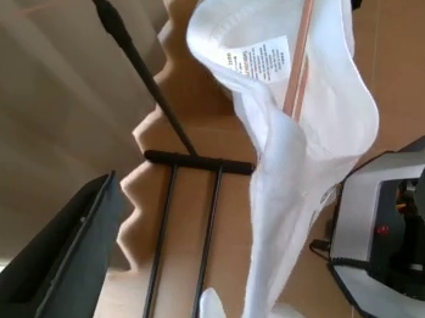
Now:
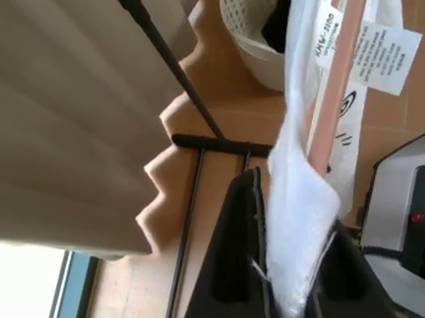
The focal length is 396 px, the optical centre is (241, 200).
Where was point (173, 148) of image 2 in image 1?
[146, 164]
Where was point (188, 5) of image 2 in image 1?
[157, 25]
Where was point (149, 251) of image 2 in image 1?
[127, 267]
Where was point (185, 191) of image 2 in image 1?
[159, 207]
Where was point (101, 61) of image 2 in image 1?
[77, 79]
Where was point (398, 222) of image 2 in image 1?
[365, 234]
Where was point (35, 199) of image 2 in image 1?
[11, 216]
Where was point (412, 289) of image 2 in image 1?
[378, 297]
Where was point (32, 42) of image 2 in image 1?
[10, 60]
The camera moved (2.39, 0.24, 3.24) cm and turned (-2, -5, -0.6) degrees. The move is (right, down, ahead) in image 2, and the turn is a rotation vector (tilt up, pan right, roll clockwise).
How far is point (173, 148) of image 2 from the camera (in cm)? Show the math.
Same point in image 1: (146, 164)
Lens distortion: small
Without the rotation = (146, 164) rotated by (2, 5, 0.6) degrees = (182, 150)
Parallax in x = 182 - 173 = 9 px, too small to triangulate
Depth by eye ≈ 142.0 cm
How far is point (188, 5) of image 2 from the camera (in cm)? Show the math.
Same point in image 1: (157, 25)
Lens distortion: small
Without the rotation = (157, 25) rotated by (2, 5, 0.6) degrees = (193, 10)
Parallax in x = 193 - 188 = 5 px, too small to triangulate
Depth by eye ≈ 132.9 cm
